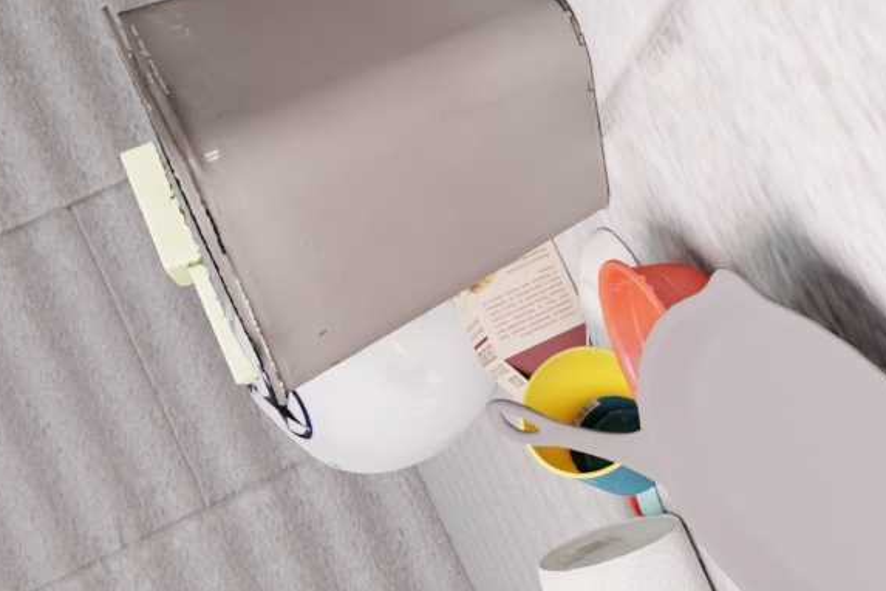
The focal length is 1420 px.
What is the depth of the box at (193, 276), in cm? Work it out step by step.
Opposite edges: (131, 148), (245, 386)
True span across the view ≈ 14.9 cm
Span in the image = √((245 − 131)² + (386 − 148)²) = 264 px
Depth = focal length × true span ÷ span in the image = 1420 × 14.9 ÷ 264 = 80.1 cm
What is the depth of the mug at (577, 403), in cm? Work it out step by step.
Opposite edges: (578, 346), (613, 494)
True span across the view ≈ 9.4 cm
Span in the image = √((613 − 578)² + (494 − 346)²) = 152 px
Depth = focal length × true span ÷ span in the image = 1420 × 9.4 ÷ 152 = 87.8 cm
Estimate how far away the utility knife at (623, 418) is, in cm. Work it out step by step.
Opposite edges: (595, 340), (640, 514)
True span across the view ≈ 12.7 cm
Span in the image = √((640 − 595)² + (514 − 340)²) = 180 px
Depth = focal length × true span ÷ span in the image = 1420 × 12.7 ÷ 180 = 100.2 cm
